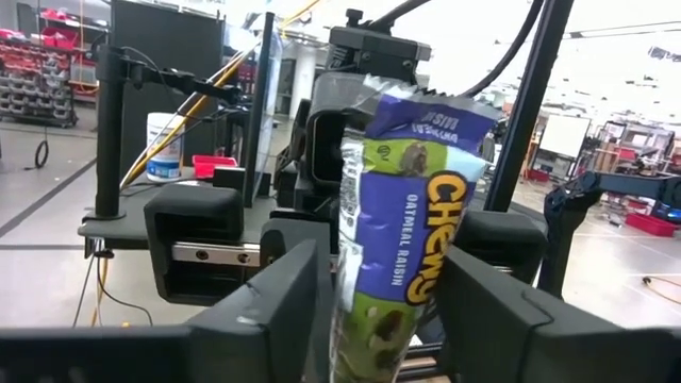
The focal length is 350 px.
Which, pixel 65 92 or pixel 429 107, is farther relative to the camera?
pixel 65 92

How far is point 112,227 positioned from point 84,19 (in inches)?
205.66

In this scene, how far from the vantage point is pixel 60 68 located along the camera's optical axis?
446.5 cm

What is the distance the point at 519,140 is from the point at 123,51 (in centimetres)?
83.1

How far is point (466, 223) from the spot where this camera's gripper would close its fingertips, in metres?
0.077

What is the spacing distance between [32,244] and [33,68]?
334.9 centimetres

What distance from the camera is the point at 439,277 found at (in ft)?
0.303

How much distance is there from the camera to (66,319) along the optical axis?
1.749m

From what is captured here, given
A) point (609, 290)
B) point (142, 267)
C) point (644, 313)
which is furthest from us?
point (609, 290)

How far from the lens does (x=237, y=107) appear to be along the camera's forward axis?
1.033 meters

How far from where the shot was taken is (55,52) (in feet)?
14.431

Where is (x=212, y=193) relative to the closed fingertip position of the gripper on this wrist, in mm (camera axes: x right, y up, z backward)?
(-73, 20, -56)

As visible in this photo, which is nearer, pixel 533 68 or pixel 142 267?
pixel 533 68

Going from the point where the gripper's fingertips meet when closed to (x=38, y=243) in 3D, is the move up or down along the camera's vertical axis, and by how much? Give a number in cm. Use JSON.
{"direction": "down", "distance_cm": 31.1}

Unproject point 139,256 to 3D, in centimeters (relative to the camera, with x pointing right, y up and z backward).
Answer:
(-143.7, -43.9, -241.2)

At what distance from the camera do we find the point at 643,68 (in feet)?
13.308

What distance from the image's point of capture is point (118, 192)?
83.5cm

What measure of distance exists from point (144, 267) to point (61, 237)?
0.707 metres

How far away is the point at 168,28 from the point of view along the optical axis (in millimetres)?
2333

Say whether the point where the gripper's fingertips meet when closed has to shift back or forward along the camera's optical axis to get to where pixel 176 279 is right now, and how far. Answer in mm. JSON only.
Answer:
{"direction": "forward", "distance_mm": 67}

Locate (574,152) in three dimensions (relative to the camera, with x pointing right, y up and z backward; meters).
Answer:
(2.959, 0.540, -4.385)

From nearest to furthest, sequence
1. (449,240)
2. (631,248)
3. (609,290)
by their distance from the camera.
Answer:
1. (449,240)
2. (609,290)
3. (631,248)

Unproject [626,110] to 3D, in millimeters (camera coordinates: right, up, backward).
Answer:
(3491, 1045, -4208)

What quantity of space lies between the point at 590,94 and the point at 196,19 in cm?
460.9

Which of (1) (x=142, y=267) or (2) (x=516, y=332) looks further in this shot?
(1) (x=142, y=267)

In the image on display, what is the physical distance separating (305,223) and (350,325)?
7.5 centimetres

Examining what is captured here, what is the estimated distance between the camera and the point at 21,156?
361.0cm
